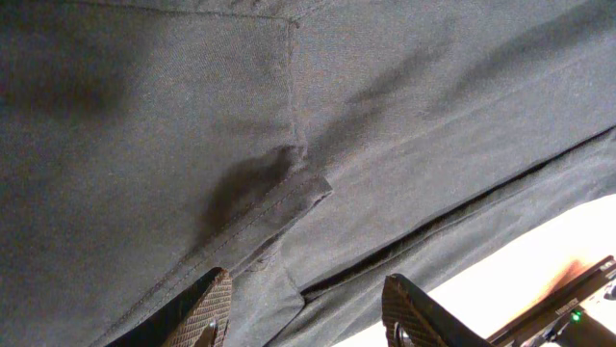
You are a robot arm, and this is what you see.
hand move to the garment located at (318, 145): 5 mm to the right, 15 mm up and 81 mm forward
